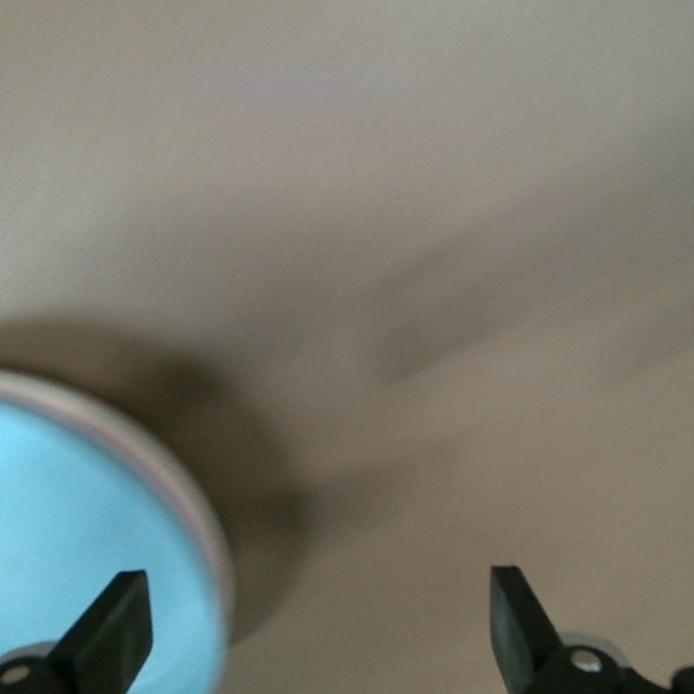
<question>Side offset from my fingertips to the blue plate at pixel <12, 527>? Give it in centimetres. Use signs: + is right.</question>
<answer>-13.7</answer>
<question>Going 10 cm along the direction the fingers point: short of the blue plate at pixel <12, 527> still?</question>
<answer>no</answer>
